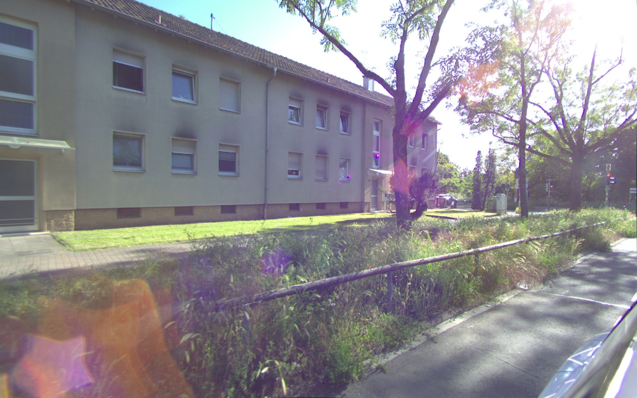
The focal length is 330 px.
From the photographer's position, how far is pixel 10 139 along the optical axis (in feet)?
31.3

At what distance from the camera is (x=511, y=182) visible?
4702 centimetres

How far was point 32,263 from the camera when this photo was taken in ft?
20.0

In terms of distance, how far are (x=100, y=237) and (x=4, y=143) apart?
3.34m

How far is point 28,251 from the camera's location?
7.10 metres

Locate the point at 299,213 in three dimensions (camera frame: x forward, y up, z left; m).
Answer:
(17.61, -0.92, 0.80)

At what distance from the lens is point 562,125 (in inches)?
722

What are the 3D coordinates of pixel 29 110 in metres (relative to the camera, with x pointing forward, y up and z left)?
(9.95, 2.47, 8.61)

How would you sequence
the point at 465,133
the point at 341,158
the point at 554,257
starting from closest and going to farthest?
the point at 554,257 < the point at 341,158 < the point at 465,133

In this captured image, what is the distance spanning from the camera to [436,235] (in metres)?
8.53

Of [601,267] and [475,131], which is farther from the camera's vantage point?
[475,131]

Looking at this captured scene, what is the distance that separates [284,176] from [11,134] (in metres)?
10.3

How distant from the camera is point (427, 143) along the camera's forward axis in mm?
27541

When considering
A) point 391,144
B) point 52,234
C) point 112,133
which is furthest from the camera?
point 391,144

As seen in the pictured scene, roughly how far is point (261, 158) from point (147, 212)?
559cm

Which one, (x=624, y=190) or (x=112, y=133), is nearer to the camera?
(x=112, y=133)

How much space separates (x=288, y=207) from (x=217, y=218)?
13.0 ft

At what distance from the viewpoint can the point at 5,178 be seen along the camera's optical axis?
9.61 m

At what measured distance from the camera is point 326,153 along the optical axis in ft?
61.7

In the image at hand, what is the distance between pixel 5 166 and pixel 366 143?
17010 millimetres

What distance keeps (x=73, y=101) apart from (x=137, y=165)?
277 cm

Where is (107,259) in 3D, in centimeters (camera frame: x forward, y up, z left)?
(660, -123, 415)
